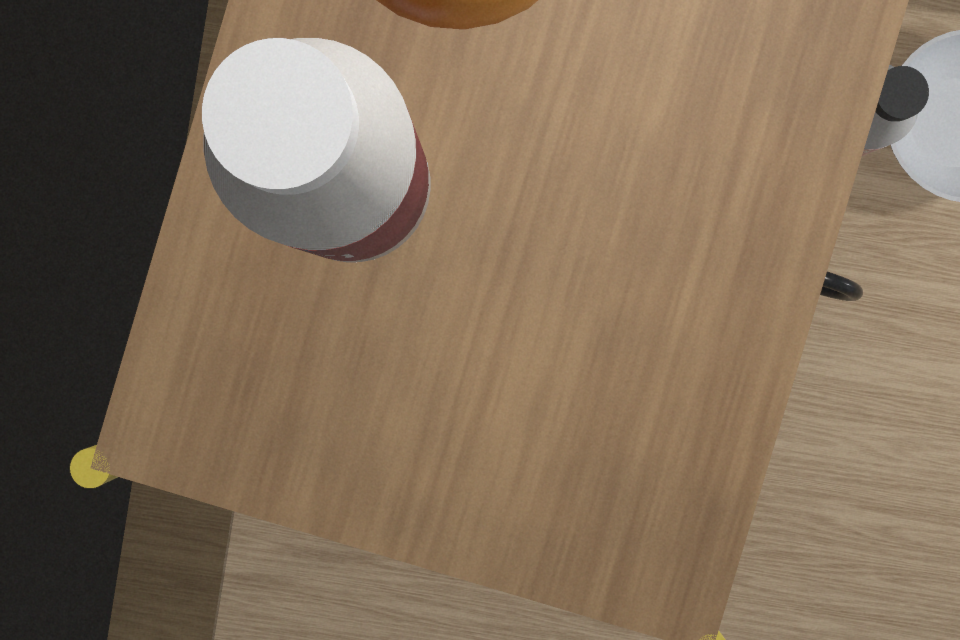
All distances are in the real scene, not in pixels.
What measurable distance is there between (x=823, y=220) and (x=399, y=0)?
5.87 inches

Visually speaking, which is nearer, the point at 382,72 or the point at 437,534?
the point at 382,72

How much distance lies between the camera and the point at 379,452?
0.41 m

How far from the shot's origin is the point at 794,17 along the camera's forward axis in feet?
1.33

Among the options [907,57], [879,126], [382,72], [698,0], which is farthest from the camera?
[907,57]

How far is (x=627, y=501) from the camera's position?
1.335 feet

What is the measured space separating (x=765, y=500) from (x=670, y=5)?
0.55m

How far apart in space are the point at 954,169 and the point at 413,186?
0.66 meters

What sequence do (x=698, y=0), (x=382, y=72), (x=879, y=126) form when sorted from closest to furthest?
1. (x=382, y=72)
2. (x=698, y=0)
3. (x=879, y=126)

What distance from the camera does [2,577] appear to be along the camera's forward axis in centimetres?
134.0

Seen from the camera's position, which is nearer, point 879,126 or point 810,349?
point 879,126

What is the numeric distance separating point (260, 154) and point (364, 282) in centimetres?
15.0

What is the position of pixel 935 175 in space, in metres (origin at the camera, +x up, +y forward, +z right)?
(0.098, 0.880, 0.309)

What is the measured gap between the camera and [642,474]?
1.335ft

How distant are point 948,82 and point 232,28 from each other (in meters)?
0.63

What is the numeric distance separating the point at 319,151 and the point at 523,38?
164 mm

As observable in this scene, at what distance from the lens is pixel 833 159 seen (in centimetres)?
40.6

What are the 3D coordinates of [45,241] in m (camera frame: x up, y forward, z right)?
(0.079, 1.307, -0.438)

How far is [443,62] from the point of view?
1.331 feet

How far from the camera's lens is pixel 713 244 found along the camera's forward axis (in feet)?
1.33

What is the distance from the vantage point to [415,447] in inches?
16.02

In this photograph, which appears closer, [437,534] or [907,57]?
[437,534]

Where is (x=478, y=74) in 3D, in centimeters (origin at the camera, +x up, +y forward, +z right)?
(7.7, 40.6, 0.0)
